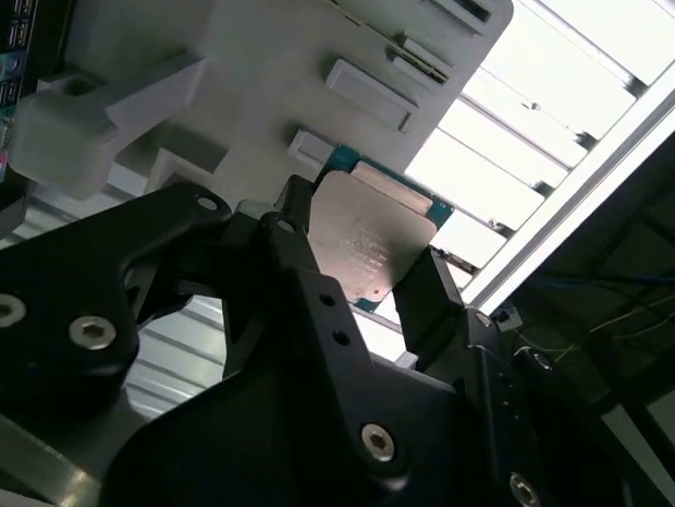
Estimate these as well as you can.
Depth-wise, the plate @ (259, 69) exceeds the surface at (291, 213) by 13.8 cm.
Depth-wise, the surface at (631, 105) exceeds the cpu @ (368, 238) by 12.8 cm.
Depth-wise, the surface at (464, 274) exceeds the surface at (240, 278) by 23.7 cm.
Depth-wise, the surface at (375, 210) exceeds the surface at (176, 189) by 3.7 cm.
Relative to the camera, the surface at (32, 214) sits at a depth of 31.6 cm.
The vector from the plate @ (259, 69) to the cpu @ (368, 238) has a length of 16.4 cm.
